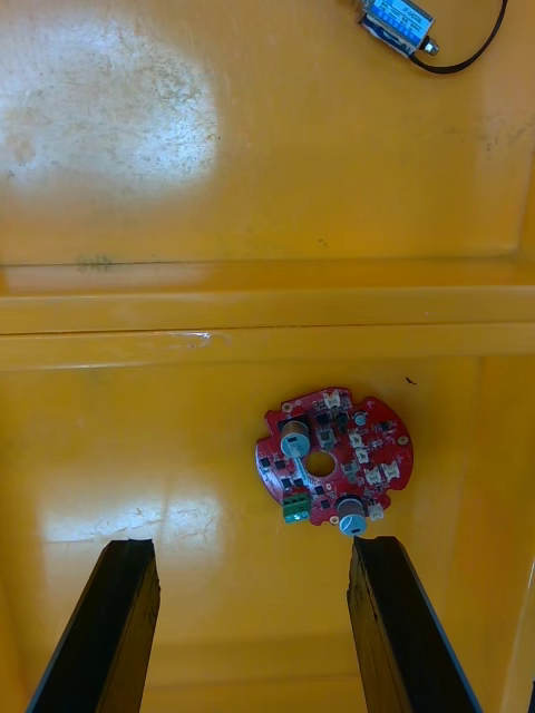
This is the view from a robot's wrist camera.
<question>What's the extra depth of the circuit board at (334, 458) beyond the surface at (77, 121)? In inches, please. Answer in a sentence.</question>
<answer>The offset in depth of the circuit board at (334, 458) relative to the surface at (77, 121) is 1.9 in.</answer>
